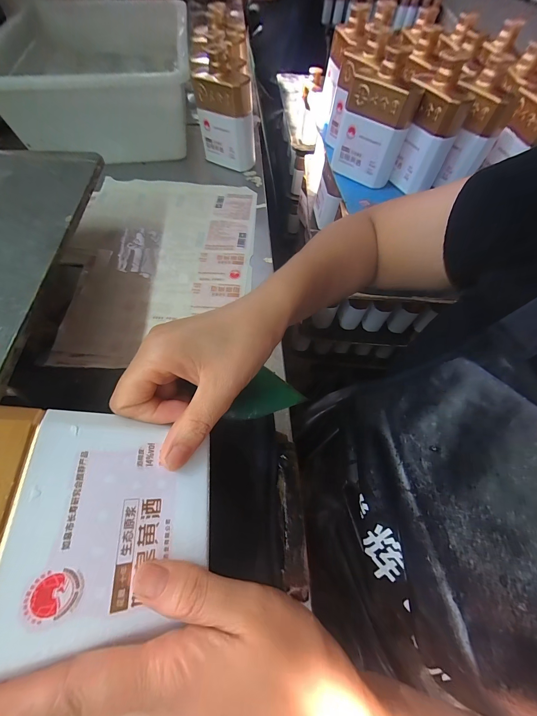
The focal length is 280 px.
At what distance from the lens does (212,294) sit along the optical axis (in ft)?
1.405

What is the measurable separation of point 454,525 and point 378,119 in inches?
22.47

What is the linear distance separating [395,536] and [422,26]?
0.919 meters

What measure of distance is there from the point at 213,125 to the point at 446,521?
0.704m

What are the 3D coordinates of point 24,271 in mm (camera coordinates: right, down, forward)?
(-240, -85, 274)

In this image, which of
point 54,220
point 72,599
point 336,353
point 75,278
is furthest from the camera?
point 336,353

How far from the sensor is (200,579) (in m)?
0.135

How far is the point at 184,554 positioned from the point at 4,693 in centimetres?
7.2

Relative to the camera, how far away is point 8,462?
0.128m

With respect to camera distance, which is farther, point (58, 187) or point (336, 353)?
point (336, 353)

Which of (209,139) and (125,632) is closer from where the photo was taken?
(125,632)

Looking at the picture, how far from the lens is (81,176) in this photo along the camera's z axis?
0.358 meters

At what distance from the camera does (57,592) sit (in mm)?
120

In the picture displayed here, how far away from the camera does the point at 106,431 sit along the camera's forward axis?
0.506ft

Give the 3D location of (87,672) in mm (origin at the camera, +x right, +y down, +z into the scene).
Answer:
(-71, 124, 110)

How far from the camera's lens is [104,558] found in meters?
0.133

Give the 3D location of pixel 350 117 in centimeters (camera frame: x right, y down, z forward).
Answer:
(13.9, -40.6, 47.1)

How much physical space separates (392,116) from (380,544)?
0.583 metres

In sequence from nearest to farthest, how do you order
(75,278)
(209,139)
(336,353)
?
(75,278)
(209,139)
(336,353)

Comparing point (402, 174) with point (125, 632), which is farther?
point (402, 174)

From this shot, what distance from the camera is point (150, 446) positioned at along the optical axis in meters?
0.163

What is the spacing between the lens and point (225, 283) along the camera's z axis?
0.434 meters

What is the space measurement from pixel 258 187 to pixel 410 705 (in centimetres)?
68.9
